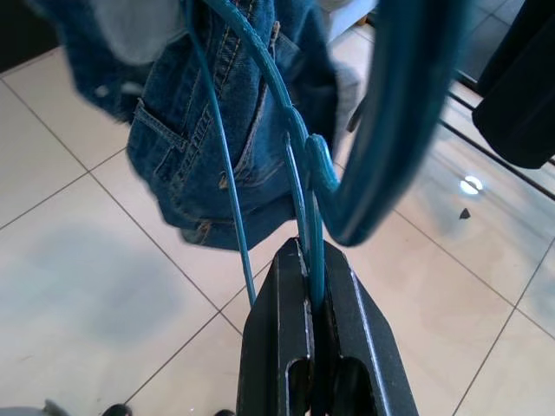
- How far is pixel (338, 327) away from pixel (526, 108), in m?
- 0.907 m.
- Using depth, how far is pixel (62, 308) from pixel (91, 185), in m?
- 0.318 m.
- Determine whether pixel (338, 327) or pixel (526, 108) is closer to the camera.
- Pixel (338, 327).
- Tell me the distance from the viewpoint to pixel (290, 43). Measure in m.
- 0.226 m.
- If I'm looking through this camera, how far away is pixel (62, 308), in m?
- 0.813 m.
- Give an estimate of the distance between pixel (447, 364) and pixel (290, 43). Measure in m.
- 0.905 m.
